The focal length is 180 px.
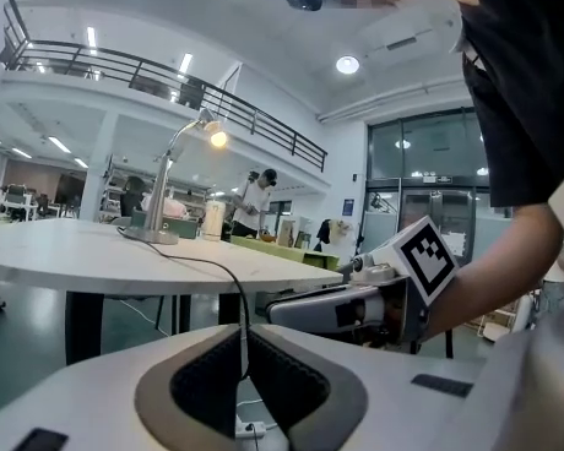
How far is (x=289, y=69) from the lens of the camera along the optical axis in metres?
4.138

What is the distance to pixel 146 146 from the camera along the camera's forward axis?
3.149m

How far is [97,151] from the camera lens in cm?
177.1

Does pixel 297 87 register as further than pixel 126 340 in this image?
Yes

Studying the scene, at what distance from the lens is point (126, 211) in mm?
1392

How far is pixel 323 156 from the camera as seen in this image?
17.479 ft

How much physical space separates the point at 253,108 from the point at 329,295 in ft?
14.575

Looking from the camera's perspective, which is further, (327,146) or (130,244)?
(327,146)

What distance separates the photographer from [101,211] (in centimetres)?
200.1

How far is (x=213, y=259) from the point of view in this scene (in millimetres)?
335

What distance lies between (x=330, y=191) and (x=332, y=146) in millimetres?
1384

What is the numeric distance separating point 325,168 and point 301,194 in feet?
3.549

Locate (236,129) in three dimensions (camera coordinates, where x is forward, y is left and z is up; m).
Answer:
(3.238, 0.814, 1.843)

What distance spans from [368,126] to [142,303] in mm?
6179

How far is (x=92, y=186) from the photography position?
1.774 meters

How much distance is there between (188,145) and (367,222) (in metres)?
4.447

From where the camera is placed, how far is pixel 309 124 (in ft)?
16.512

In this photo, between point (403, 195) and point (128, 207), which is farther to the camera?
point (403, 195)

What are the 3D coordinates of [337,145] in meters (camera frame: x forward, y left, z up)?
(5.176, -1.643, 2.297)

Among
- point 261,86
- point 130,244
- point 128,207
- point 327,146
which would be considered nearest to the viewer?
point 130,244

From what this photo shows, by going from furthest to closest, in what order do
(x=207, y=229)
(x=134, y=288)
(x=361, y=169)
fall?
(x=361, y=169), (x=207, y=229), (x=134, y=288)

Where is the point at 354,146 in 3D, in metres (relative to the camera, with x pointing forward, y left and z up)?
(4.795, -1.995, 2.111)

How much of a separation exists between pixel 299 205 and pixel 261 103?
3122mm
